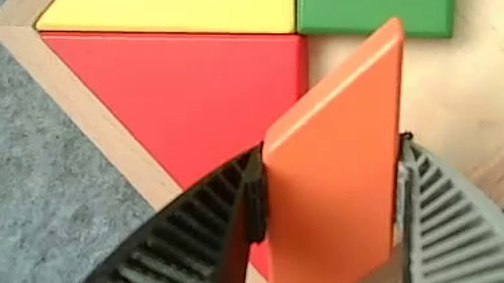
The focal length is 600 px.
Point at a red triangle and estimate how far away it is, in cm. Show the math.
Position in the image: (198, 96)
Edges: (172, 175), (174, 33)
Size in the image = √((174 - 172)² + (175 - 33)²) = 142 px
Actual size ≈ 3.5 cm
Depth = focal length × actual size / size in the image = 600 × 3.5 / 142 = 14.8 cm
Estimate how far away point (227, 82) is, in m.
0.145
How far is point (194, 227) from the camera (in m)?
0.099
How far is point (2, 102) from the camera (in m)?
0.170
